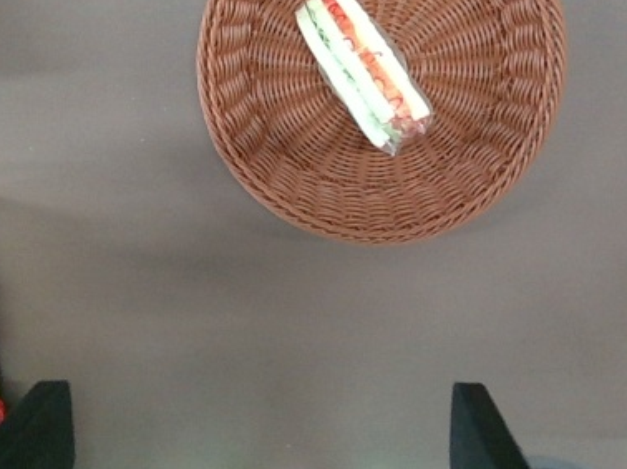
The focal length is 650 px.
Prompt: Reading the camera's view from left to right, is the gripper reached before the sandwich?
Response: Yes.

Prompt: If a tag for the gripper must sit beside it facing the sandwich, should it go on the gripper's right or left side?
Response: Right.

